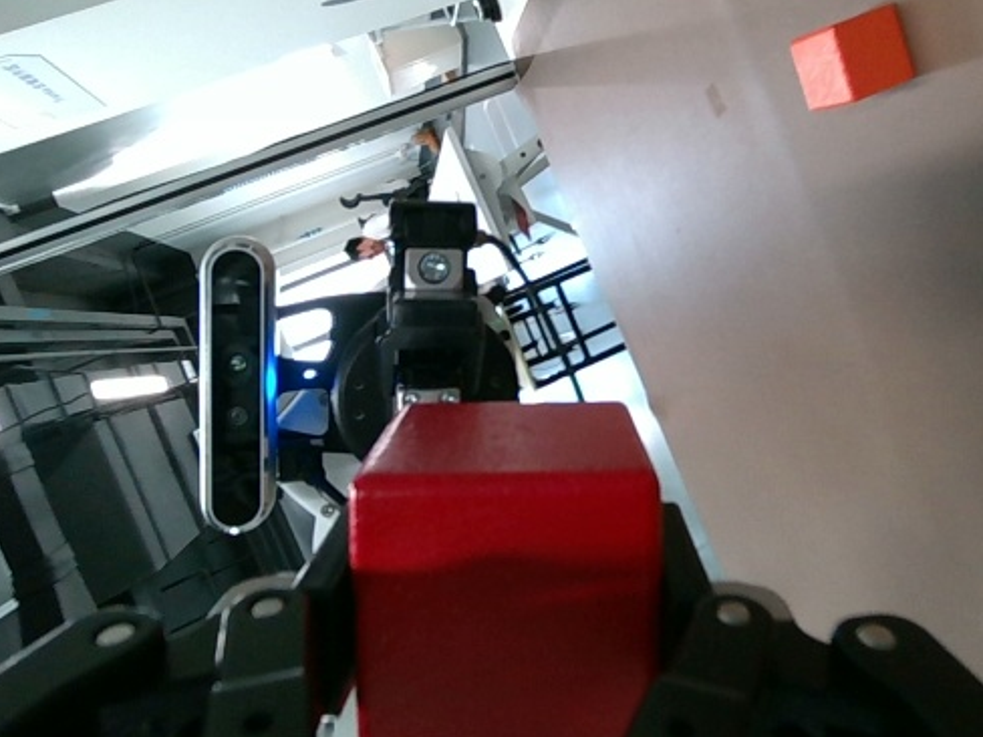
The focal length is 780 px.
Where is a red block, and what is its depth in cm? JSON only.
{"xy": [508, 518], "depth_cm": 13.1}
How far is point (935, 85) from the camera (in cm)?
47.8
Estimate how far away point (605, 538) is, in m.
0.13
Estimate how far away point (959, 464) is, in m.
0.60
